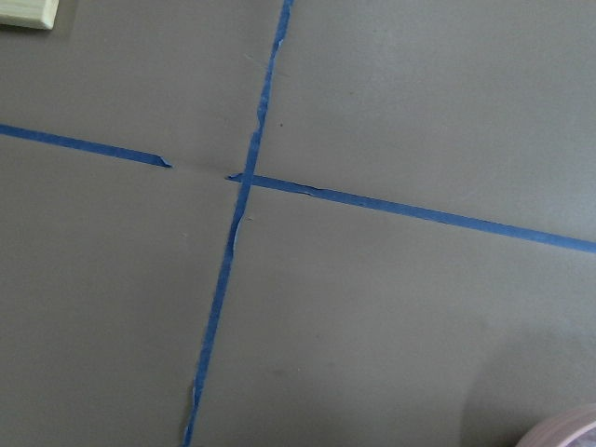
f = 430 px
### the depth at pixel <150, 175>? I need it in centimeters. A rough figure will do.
approx. 41 cm

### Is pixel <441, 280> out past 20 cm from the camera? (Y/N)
Y

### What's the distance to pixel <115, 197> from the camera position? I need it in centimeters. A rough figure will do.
approx. 41 cm

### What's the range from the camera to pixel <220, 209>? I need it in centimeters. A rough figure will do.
approx. 41 cm

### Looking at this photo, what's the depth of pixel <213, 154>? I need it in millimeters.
approx. 415 mm

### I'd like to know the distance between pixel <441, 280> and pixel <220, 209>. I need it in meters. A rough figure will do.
approx. 0.22 m

